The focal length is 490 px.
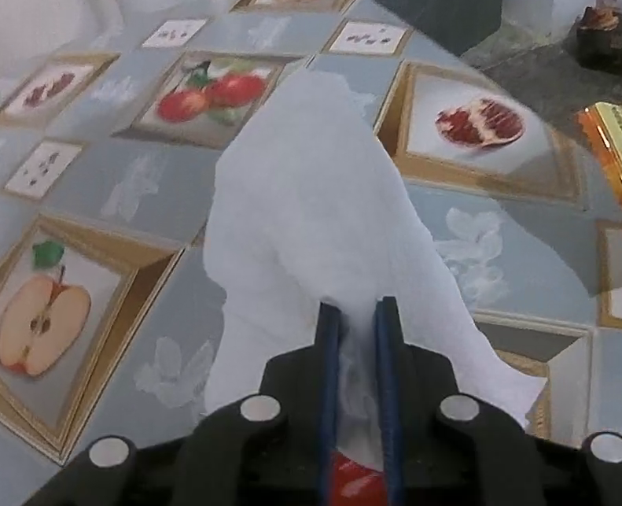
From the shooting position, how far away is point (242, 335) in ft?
0.428

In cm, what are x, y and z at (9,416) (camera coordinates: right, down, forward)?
(-15.2, 8.7, 19.9)

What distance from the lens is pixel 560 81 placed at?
103.8cm

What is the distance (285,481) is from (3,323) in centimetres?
24.6

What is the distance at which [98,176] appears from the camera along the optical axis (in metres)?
0.308

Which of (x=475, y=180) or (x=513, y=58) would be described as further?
(x=513, y=58)

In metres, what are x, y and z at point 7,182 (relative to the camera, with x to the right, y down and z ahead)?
(-0.243, -0.048, 0.326)

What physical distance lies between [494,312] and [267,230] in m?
0.116

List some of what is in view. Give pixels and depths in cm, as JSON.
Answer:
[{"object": "table", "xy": [98, 175], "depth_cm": 30.8}, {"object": "white tissue", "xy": [326, 214], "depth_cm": 13.5}]

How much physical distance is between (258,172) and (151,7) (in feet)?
3.484

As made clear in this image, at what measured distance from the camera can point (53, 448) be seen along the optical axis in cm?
18.7

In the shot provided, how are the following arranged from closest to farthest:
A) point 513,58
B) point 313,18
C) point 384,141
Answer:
point 384,141 < point 313,18 < point 513,58

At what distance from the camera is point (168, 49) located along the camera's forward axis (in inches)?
16.41

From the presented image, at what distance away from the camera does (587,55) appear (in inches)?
41.36

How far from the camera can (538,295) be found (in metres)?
0.199

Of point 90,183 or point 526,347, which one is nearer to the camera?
point 526,347

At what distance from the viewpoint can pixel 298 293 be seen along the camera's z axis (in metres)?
0.128

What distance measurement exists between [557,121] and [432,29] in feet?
1.220
